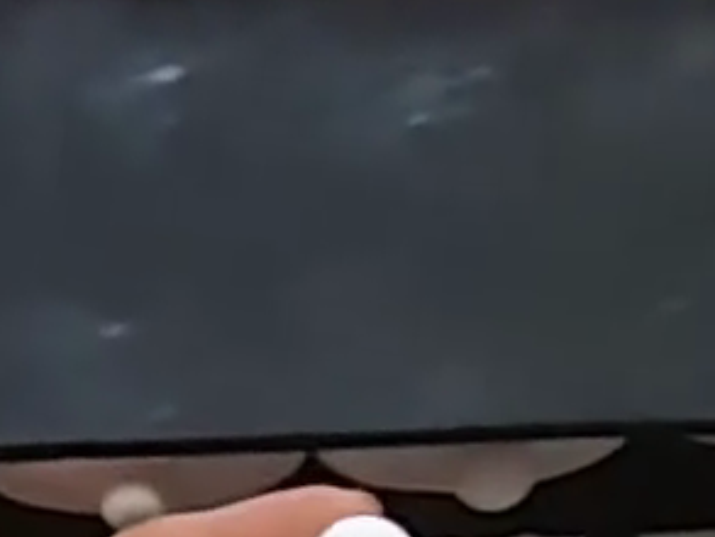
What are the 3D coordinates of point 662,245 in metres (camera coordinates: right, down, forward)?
(0.056, -0.004, 0.319)

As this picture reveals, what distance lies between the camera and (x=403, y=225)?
0.326 meters

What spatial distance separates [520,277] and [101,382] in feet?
0.254

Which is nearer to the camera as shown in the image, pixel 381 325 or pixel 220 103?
pixel 381 325

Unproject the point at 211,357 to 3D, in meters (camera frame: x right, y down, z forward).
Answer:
(-0.026, 0.016, 0.304)

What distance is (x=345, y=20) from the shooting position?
1.229 ft

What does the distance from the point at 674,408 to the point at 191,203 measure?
10.0 centimetres

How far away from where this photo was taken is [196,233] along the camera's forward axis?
1.070ft

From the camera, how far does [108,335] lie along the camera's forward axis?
0.307 metres

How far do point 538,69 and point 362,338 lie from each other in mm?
83

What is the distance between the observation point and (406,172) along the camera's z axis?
33.7cm

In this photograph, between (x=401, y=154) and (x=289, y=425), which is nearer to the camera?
(x=289, y=425)

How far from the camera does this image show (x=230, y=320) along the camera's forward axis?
310 mm

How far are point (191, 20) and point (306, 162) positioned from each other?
0.053 m

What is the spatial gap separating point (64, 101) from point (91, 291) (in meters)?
0.056

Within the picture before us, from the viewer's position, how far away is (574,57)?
0.363 metres

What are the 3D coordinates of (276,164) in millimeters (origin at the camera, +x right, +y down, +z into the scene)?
(-16, -20, 340)

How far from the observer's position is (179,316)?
311 mm

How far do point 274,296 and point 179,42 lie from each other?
0.080 m

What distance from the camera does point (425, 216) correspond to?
327mm

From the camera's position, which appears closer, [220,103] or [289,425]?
[289,425]
